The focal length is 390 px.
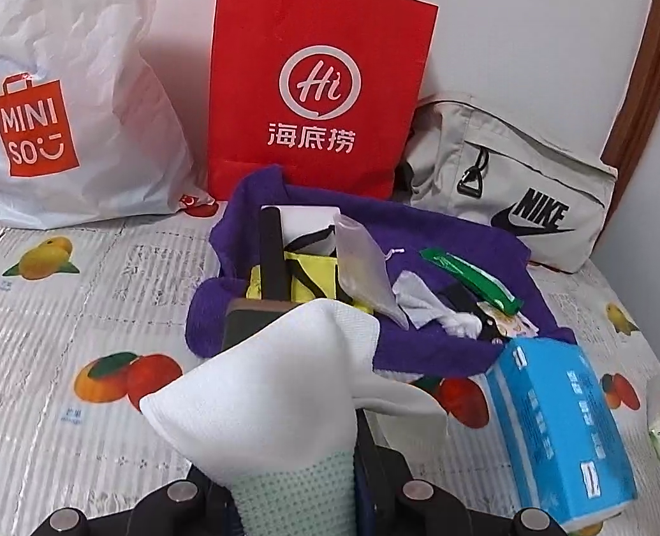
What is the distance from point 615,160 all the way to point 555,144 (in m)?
0.29

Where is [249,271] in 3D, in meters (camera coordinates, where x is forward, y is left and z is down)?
(0.327, 0.068, 0.003)

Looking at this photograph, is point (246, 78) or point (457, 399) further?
point (246, 78)

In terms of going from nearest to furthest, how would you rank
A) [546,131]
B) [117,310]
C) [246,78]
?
[117,310], [246,78], [546,131]

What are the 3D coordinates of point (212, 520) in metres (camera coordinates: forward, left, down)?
(0.069, 0.025, 0.054)

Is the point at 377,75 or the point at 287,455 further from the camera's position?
the point at 377,75

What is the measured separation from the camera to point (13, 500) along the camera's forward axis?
0.15 metres

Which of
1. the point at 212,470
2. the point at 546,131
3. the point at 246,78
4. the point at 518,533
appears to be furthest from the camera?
the point at 546,131

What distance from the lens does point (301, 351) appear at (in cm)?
10.9

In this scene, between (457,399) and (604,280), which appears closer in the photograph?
(457,399)

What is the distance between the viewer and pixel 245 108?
388 mm

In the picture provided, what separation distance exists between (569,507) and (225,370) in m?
0.23

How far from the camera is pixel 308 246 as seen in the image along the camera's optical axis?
1.176ft

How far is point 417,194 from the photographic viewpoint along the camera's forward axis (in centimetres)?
52.0

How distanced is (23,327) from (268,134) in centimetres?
31.3

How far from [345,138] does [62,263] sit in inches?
12.88

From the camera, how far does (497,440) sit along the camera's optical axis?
275 mm

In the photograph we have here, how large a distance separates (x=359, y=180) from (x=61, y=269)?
34.3cm

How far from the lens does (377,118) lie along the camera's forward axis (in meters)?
0.42

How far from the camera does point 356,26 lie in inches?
13.68

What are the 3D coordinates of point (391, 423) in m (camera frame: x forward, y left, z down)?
(0.127, -0.022, 0.053)

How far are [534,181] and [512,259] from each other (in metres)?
0.11

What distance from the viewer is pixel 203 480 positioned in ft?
0.26
